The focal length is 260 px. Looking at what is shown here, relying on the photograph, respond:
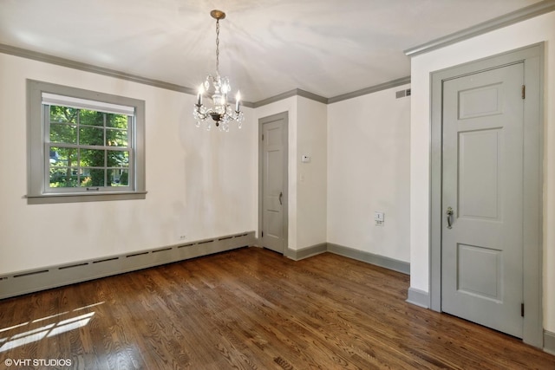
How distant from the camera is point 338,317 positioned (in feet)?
8.32

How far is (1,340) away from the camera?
214cm

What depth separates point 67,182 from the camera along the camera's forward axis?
131 inches

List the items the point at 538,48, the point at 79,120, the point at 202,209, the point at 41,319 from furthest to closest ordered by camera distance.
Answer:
1. the point at 202,209
2. the point at 79,120
3. the point at 41,319
4. the point at 538,48

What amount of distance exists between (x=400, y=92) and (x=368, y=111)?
20.3 inches

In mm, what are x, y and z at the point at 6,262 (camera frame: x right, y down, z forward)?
(-2938, 837, 2852)

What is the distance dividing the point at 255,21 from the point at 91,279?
359cm

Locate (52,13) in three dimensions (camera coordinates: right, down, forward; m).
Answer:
(-1.94, -1.48, 2.27)

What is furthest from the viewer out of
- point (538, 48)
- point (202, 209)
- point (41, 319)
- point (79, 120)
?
point (202, 209)

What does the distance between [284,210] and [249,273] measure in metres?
1.21

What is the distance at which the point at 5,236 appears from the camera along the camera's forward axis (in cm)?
285

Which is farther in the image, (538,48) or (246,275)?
(246,275)

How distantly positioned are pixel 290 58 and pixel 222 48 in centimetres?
78

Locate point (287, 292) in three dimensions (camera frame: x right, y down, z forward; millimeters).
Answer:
(117, 1257, 3076)

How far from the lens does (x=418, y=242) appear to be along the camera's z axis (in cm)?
281

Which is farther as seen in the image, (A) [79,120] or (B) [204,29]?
(A) [79,120]

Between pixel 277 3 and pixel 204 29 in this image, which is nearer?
pixel 277 3

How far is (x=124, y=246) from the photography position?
3.60 meters

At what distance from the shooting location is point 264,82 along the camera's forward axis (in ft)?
12.8

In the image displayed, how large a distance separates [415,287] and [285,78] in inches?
121

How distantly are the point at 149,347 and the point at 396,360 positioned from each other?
1898mm

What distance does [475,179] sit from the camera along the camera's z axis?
244 centimetres

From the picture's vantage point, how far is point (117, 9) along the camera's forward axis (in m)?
2.20
